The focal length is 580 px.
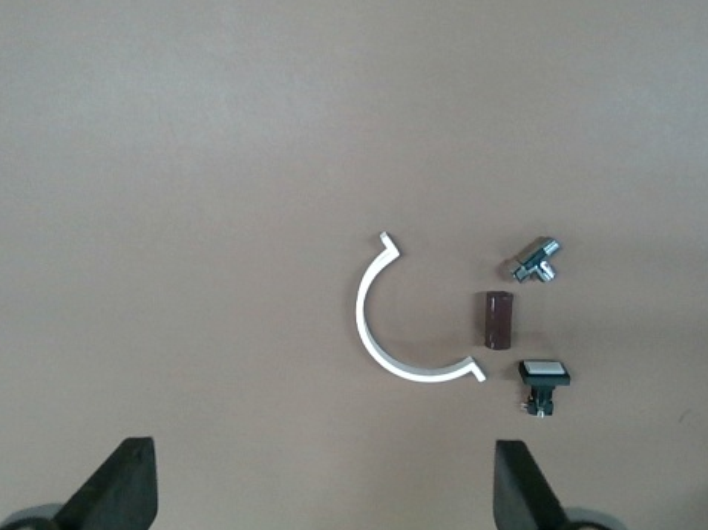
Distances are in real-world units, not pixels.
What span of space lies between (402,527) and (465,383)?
0.202 m

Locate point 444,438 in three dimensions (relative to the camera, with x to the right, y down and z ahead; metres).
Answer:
(0.108, 0.207, 0.686)

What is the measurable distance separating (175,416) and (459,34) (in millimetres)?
545

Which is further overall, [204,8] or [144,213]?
[144,213]

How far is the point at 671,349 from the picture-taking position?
65.4cm

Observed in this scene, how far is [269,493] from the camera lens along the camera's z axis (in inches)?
27.97

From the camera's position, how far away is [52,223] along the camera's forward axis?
0.660 meters

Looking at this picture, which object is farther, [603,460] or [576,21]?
[603,460]

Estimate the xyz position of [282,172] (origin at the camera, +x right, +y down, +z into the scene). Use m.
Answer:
(-0.079, -0.102, 0.637)

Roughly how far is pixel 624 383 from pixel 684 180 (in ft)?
0.786

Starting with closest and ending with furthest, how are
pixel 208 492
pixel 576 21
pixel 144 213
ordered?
pixel 576 21, pixel 144 213, pixel 208 492

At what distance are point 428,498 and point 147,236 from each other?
45.6cm

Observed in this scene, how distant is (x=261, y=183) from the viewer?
64.0 centimetres

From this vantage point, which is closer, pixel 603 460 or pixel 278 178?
pixel 278 178

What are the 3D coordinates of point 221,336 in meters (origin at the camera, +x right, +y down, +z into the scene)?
(-0.154, 0.083, 0.675)

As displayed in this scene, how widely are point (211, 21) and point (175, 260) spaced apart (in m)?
0.265

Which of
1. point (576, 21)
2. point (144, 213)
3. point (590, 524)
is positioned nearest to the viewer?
point (590, 524)

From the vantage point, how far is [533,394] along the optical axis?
0.651m

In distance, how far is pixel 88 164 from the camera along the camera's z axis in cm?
64.5

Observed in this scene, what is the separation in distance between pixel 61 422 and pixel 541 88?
682 mm

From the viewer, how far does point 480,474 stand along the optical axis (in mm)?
693

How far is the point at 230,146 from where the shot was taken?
634 mm

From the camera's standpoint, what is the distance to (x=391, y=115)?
0.619 meters
